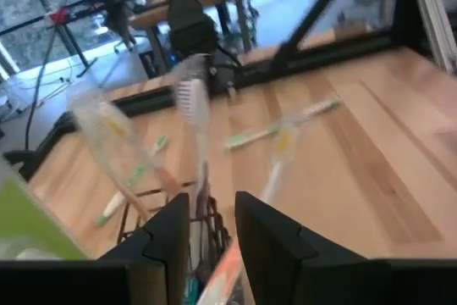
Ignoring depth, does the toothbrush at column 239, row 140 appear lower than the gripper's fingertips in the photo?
no
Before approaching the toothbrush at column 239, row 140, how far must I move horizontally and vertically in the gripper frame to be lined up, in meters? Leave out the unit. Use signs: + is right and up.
+0.065, -0.066
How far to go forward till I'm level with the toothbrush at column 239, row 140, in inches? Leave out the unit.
12.0
